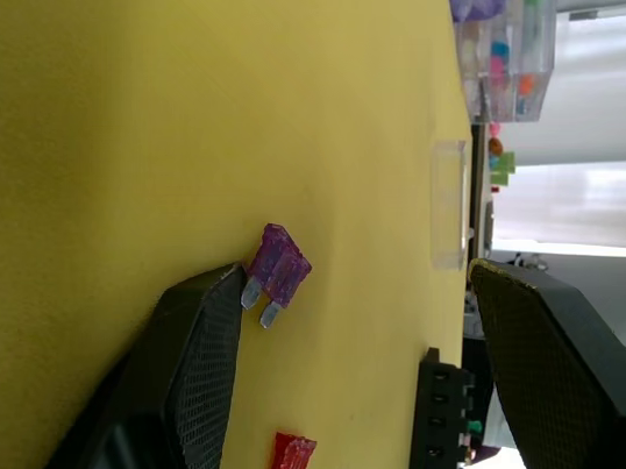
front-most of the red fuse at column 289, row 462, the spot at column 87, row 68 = The spot at column 87, row 68.
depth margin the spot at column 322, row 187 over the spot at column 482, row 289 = 4.7 cm.
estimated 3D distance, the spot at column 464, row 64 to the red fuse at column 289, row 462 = 58.3 cm.
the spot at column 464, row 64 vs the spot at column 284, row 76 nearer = The spot at column 284, row 76.
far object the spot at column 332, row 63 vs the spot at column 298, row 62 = The spot at column 332, row 63.
